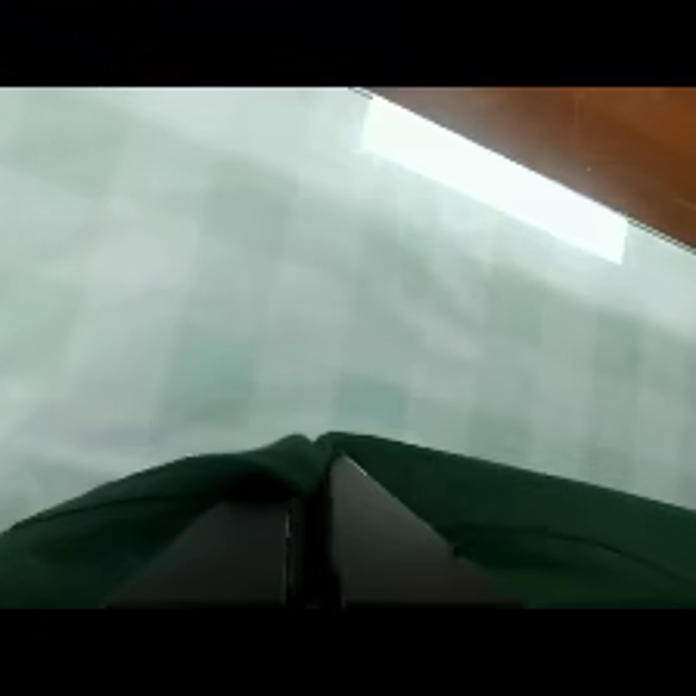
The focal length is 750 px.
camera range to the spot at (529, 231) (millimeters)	428
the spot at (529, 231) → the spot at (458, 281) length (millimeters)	63
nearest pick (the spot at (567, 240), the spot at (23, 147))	spot at (23, 147)
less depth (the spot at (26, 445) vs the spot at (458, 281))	spot at (26, 445)
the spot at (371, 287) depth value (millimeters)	373
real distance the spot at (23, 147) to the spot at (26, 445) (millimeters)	123
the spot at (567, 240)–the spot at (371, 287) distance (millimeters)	142
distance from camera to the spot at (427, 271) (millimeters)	390
